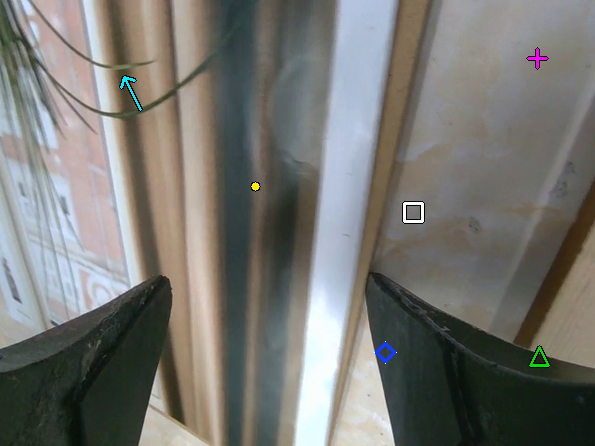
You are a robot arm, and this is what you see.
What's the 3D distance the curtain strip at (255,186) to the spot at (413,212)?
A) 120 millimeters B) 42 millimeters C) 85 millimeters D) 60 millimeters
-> D) 60 millimeters
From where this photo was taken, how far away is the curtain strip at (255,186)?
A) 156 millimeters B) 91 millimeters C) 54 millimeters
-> A) 156 millimeters
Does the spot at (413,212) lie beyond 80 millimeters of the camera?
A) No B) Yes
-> B) Yes
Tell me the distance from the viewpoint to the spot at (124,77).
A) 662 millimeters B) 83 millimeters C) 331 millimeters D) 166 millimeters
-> D) 166 millimeters
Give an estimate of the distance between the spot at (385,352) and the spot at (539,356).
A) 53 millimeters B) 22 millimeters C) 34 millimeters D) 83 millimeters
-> A) 53 millimeters
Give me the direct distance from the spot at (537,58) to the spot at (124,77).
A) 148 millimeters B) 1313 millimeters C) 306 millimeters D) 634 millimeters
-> A) 148 millimeters
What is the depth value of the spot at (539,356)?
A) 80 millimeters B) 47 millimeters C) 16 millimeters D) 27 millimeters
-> A) 80 millimeters
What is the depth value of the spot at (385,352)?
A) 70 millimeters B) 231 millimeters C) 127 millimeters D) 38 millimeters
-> C) 127 millimeters
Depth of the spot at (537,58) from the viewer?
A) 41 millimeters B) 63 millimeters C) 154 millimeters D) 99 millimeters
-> D) 99 millimeters
